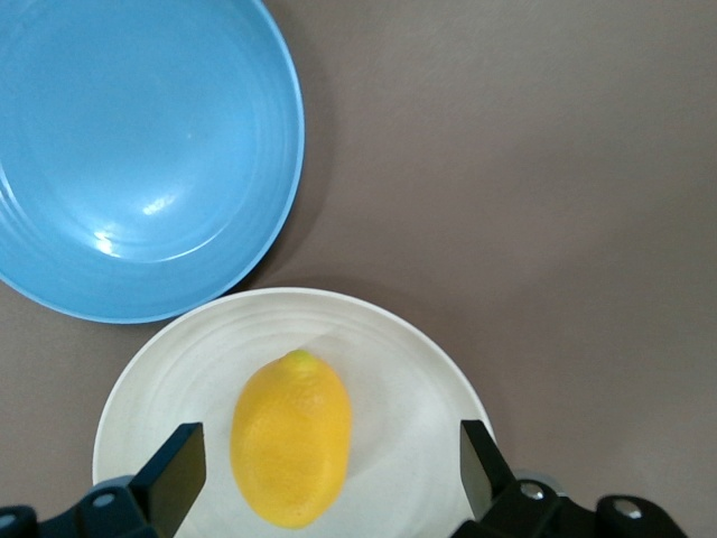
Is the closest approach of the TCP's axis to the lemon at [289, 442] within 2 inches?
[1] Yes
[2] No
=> [1] Yes
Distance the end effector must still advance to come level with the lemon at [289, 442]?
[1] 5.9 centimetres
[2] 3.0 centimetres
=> [2] 3.0 centimetres
